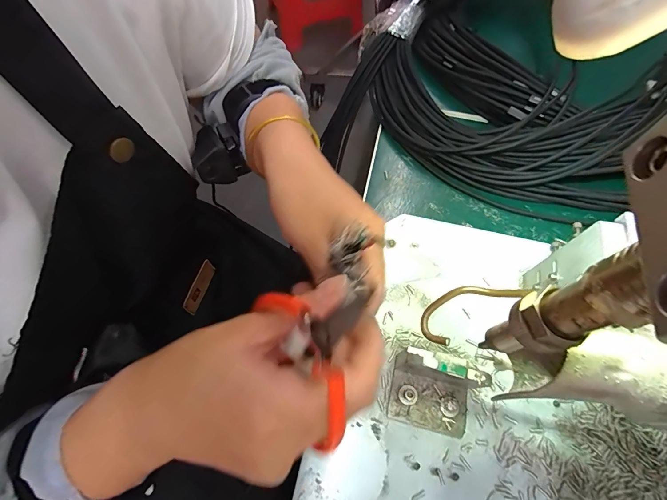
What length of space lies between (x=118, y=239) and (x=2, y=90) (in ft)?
0.31

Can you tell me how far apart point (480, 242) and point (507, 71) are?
0.603ft

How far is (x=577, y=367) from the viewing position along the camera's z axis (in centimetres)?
12.5

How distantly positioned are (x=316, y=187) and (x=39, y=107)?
0.464 feet

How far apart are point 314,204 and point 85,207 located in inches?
5.16

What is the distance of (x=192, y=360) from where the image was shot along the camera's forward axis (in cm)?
14.8

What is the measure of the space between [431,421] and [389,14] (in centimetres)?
38.8

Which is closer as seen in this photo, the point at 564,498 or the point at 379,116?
the point at 564,498

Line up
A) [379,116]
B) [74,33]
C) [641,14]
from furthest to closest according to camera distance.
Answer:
[379,116]
[74,33]
[641,14]

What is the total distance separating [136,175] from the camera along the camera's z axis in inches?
8.67

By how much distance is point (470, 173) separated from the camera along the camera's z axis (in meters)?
0.31

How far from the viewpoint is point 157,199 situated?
0.821 feet

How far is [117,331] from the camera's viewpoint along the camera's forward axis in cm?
22.7

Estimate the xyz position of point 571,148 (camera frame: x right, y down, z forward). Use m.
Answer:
(0.208, -0.089, 0.298)

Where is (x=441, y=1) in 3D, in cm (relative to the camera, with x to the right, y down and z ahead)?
(11.6, -26.9, 36.8)

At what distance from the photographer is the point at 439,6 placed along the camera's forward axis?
0.37 meters

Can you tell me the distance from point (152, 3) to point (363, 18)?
163.5 cm

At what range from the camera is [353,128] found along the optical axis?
0.36 m

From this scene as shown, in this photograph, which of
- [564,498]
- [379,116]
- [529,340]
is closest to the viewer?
[529,340]

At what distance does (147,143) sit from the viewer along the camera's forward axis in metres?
0.22

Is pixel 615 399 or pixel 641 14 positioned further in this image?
pixel 615 399

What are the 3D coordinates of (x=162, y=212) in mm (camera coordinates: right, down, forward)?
(-133, -29, 265)

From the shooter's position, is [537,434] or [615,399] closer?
[615,399]
